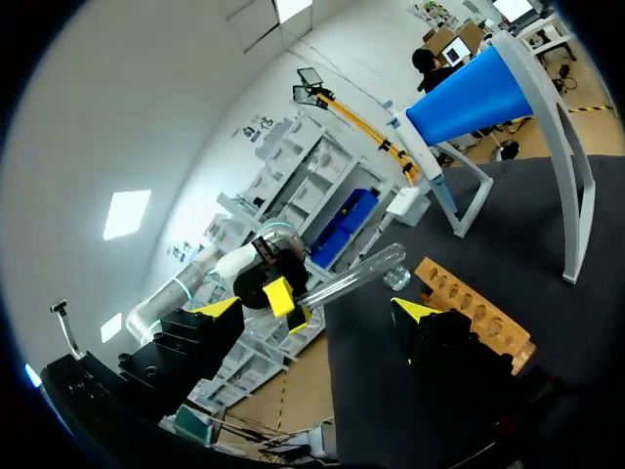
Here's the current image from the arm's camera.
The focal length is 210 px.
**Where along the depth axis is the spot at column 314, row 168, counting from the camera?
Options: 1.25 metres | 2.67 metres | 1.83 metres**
1.83 metres

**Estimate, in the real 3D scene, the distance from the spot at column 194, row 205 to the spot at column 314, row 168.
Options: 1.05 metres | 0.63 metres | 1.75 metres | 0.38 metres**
1.75 metres

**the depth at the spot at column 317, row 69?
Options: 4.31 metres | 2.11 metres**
2.11 metres

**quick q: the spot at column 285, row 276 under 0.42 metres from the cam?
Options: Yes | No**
Yes

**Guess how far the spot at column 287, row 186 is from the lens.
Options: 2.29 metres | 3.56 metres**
2.29 metres

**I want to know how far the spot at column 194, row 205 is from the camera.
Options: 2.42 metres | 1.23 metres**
2.42 metres

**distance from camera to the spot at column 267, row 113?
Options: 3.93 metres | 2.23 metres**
2.23 metres

